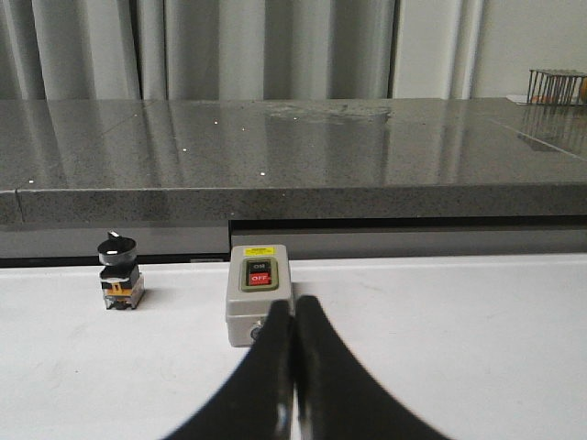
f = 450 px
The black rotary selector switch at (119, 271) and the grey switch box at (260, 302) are 15 centimetres apart.
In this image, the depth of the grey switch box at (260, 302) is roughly 38 centimetres.
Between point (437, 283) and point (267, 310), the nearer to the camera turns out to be point (267, 310).
